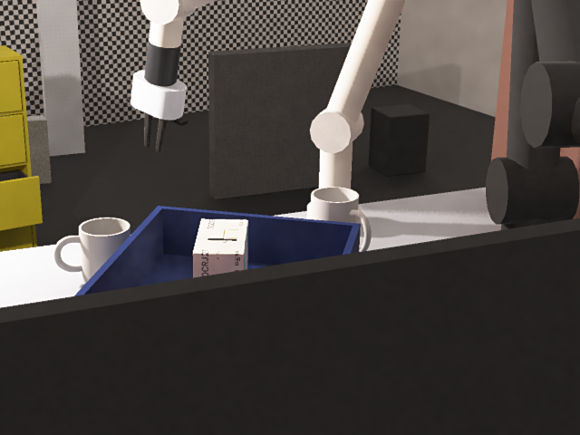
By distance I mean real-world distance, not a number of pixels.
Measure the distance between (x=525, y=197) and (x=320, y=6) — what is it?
4.252 m

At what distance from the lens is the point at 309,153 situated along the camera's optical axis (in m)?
3.923

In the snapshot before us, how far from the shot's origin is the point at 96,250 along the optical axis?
4.324 feet

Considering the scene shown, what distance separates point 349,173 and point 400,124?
259.9cm

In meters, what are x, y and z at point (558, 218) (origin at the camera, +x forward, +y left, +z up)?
(1.228, -0.340, -0.002)

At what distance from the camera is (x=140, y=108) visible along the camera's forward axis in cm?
158.8

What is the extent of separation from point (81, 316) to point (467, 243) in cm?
27.4

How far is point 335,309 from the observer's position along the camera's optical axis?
646 millimetres

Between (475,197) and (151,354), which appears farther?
(475,197)

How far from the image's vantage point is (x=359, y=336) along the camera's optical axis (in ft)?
2.171

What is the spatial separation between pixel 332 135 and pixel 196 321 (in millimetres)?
905

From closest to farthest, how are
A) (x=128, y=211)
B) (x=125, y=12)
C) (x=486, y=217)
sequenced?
(x=486, y=217) → (x=128, y=211) → (x=125, y=12)

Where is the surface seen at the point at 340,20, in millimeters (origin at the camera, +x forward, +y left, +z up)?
(5398, -280, 1098)

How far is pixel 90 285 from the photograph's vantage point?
1.164 metres

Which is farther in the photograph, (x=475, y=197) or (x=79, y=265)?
(x=475, y=197)

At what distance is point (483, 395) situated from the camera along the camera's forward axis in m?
0.728

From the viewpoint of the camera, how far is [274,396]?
650 mm
